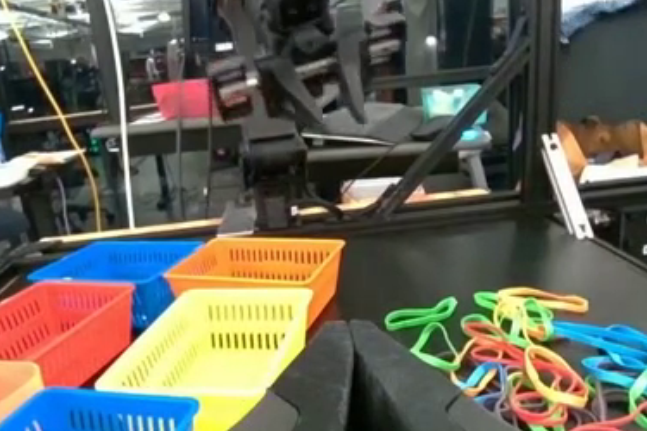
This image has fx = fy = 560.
Does hugging the right side of the frame give less or more clearance from the yellow basket at (223, 342) than hugging the left side?
1. more
2. less
Answer:
1
The yellow basket at (223, 342) sits toward which compass direction, west or east, if this photo was taken with the camera level and looking south?
1. west
2. east
Answer:
2
